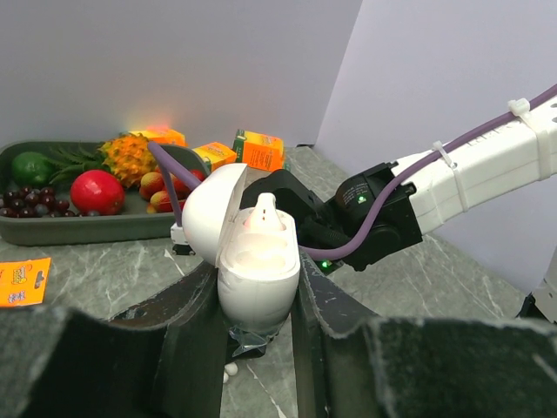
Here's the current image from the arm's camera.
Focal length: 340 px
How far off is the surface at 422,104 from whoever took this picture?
Depth: 0.835 metres.

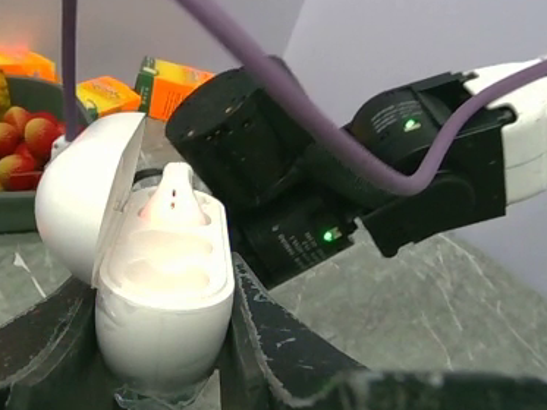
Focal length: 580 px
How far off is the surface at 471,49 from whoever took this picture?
Depth: 0.863 metres.

